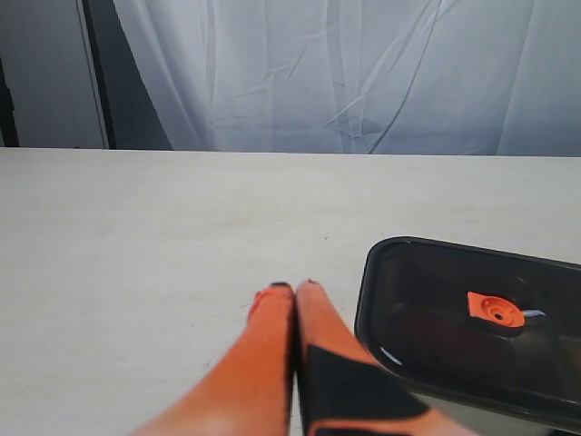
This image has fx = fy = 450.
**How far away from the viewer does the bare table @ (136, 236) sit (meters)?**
Approximately 0.483 m.

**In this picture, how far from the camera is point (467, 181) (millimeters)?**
Maybe 628 mm.

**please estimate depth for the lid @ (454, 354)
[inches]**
It's about 10.8 in away.

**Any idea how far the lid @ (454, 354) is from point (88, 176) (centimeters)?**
My estimate is 50.7 cm.

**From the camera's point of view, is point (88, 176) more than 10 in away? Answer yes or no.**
yes

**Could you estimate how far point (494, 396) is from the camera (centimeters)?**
Maybe 25.1 cm.

